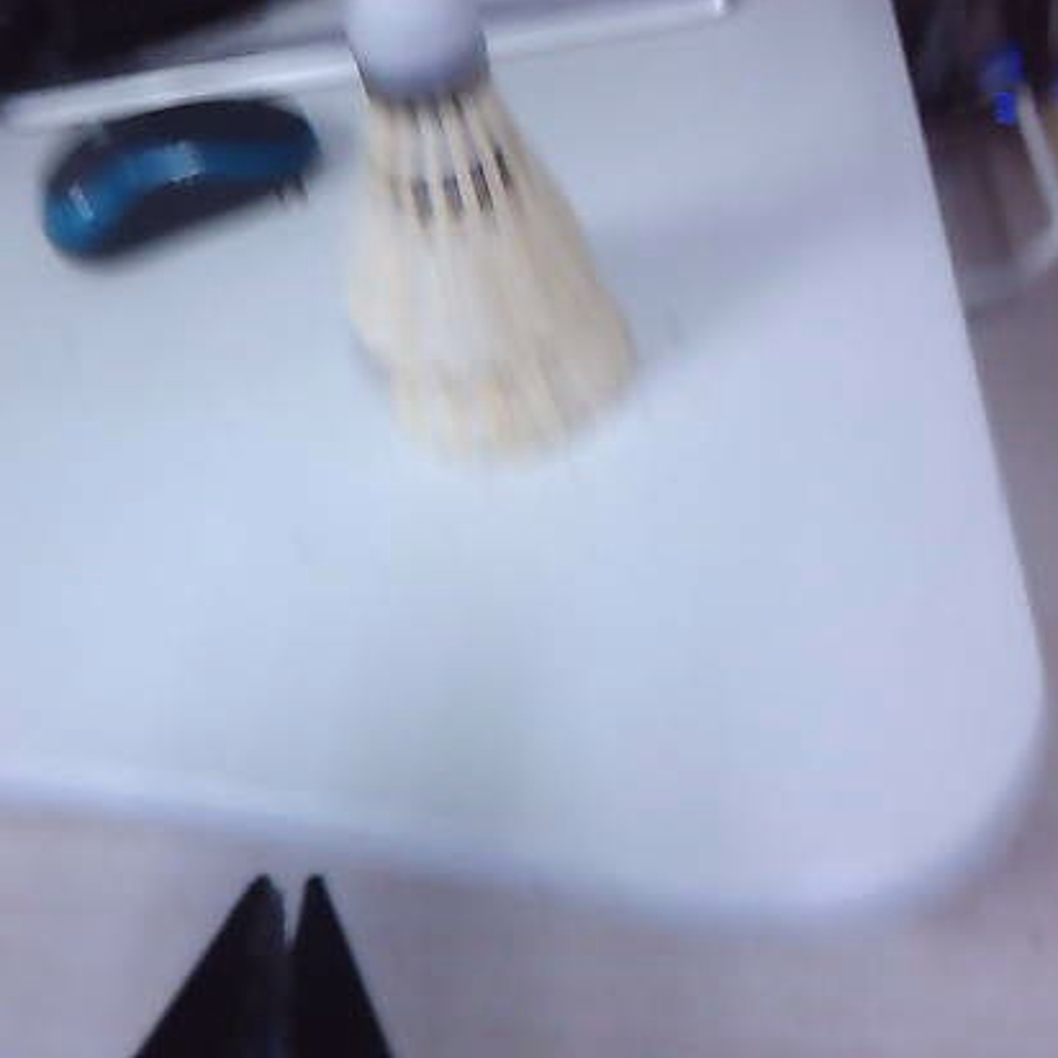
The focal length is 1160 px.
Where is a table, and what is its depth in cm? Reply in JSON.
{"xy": [342, 625], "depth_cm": 25.1}
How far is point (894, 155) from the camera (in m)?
0.316
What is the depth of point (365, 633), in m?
0.248
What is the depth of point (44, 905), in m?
0.289
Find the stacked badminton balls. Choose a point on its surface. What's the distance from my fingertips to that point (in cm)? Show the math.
Where the fingertips would meet: pixel (295, 892), depth: about 9.6 cm
Stacked badminton balls: pixel (468, 263), depth: about 24.7 cm
Ahead = object depth - fingertip depth = 24.7 - 9.6 = 15.1 cm
Right of the fingertips: about 2.2 cm
Down from the fingertips: about -7.4 cm
Total distance = sqrt(ahead^2 + right^2 + down^2) = sqrt(15.1^2 + 2.2^2 + (-7.4)^2) = 17.0 cm
